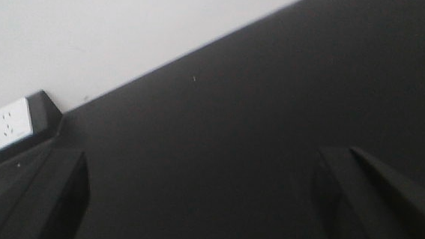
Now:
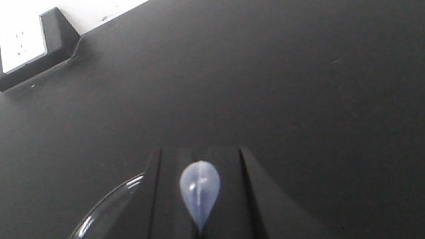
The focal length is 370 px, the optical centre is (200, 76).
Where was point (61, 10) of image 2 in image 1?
[47, 93]
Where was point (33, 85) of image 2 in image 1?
[16, 164]
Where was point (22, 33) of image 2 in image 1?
[9, 114]
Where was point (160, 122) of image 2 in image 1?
[144, 208]
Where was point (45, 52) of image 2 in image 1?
[31, 132]
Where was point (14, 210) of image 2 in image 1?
out of view
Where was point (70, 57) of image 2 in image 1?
[54, 136]
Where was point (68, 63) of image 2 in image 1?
[51, 142]
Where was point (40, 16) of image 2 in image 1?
[27, 98]
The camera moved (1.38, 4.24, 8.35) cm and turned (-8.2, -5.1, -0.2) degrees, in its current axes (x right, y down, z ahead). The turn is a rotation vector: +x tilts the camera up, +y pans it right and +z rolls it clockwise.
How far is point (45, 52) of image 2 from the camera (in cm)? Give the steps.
Same point in image 1: (31, 132)
Lens distortion: small
With the camera's turn undone = (31, 132) rotated by (8.2, 5.1, 0.2) degrees = (71, 77)
Shift in x = 71 - 45 = 26 px
Pixels from centre = 71 - 200 = -129 px
Depth = (focal length * move right - pixels from centre * move ahead) / shift = (370 * 1.38 - (-129) * 8.35) / 26 = (510.6 - (-1077.15)) / 26 = 1587.75 / 26 = 61.1 cm
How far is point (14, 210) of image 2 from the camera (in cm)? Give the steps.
Same point in image 1: out of view, so can't triangulate
Depth by eye: about 35.2 cm
